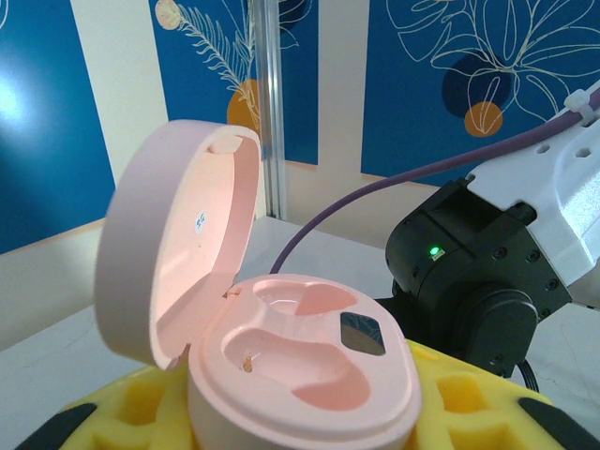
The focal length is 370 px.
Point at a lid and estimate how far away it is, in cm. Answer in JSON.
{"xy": [180, 175], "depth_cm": 5.1}
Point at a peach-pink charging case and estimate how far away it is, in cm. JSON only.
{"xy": [291, 372], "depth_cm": 6.4}
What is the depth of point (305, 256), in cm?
73.9
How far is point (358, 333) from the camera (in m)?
0.071
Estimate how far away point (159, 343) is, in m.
0.064
